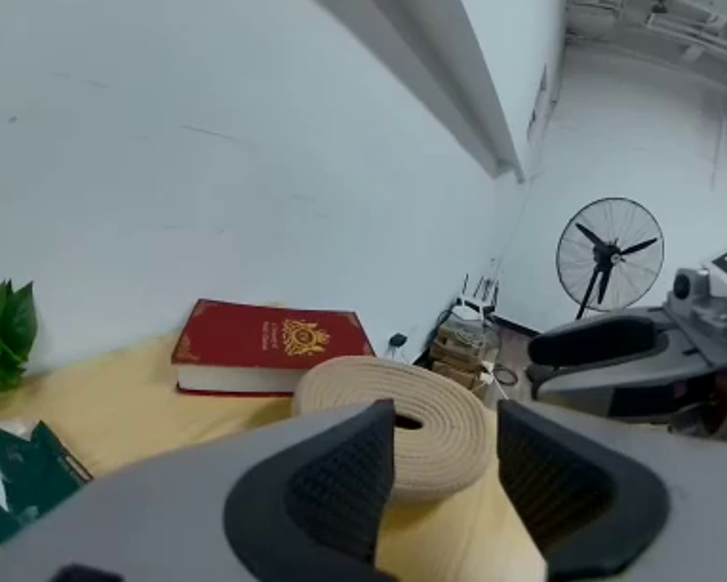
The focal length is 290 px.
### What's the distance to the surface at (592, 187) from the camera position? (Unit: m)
2.06 m

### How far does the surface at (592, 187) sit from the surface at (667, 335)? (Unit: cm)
297 cm

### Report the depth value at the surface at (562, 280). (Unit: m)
1.66 m

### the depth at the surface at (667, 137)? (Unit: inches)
60 in

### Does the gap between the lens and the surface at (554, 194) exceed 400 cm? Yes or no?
no

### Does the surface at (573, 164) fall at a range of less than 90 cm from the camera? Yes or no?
no

